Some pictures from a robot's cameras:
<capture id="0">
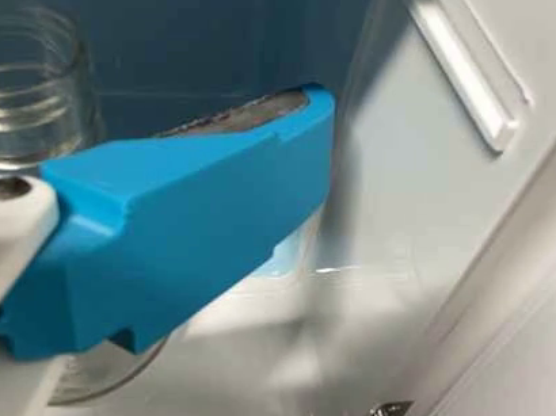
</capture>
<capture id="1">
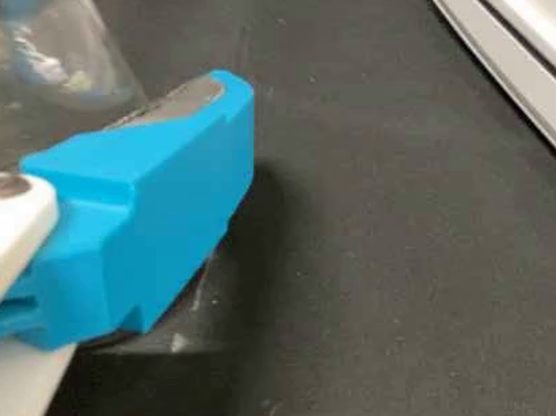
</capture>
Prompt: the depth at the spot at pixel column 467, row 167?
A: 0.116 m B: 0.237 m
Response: B

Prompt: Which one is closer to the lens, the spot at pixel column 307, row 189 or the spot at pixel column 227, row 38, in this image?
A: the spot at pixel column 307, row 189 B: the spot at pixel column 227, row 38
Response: A

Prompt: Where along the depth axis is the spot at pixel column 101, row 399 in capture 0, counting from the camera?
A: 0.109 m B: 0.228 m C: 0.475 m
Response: B

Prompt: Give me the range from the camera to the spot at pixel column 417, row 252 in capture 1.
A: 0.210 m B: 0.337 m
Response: A

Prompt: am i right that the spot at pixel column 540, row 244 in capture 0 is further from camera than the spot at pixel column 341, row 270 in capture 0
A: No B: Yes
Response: A

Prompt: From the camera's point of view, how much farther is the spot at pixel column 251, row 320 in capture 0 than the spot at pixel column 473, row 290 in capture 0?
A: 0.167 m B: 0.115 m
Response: B

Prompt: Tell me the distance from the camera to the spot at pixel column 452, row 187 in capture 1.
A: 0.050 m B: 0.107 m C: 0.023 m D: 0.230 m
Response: D

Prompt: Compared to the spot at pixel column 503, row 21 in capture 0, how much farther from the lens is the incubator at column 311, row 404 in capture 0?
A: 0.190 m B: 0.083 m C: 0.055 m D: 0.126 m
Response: D

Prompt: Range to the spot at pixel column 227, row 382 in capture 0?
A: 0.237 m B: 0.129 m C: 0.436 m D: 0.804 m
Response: A

